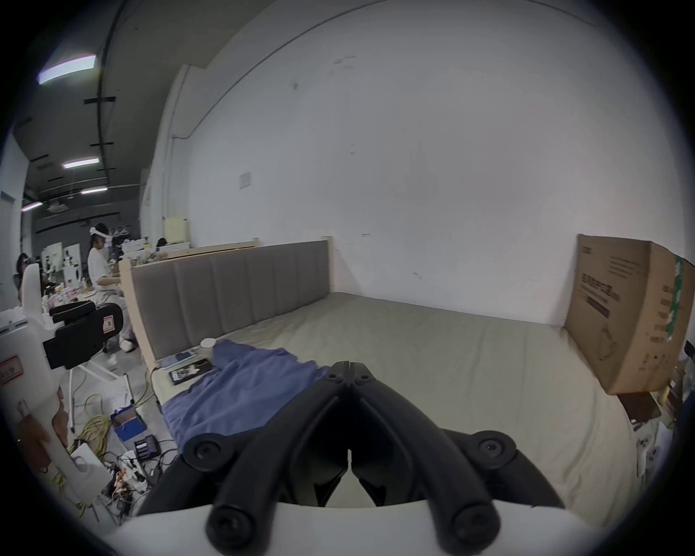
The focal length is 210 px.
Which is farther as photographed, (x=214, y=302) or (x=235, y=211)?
(x=235, y=211)

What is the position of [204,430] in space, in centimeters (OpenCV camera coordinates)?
(-30.8, 32.8, 29.4)

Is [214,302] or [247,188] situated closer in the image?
[214,302]

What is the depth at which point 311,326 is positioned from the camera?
2.917 ft

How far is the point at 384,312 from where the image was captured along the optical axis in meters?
1.048

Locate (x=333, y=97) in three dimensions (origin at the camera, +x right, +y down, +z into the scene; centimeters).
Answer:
(-10.4, -135.6, 115.3)

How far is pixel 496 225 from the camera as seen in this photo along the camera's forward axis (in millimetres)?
840

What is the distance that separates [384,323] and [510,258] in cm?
72.7

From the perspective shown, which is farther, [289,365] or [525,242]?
[525,242]

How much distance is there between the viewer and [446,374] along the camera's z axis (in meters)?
0.535

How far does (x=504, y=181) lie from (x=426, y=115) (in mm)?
570

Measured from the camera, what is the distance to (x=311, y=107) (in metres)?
1.268

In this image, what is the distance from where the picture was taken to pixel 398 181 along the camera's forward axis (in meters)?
1.079

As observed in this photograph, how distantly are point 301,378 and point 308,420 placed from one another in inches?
20.23

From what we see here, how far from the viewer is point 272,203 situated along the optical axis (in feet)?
5.494

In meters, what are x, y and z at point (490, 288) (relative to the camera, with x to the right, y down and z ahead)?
(0.753, 0.053, 0.916)

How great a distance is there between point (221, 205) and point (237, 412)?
260.7cm

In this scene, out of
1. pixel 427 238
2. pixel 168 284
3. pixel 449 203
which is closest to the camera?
pixel 168 284

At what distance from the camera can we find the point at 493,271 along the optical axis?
895 millimetres

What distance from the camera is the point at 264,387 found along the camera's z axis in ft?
1.578

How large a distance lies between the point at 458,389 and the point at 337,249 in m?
1.128

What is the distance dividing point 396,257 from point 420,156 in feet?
1.979

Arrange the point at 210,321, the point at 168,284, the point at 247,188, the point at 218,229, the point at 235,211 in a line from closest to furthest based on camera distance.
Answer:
the point at 168,284 → the point at 210,321 → the point at 247,188 → the point at 235,211 → the point at 218,229
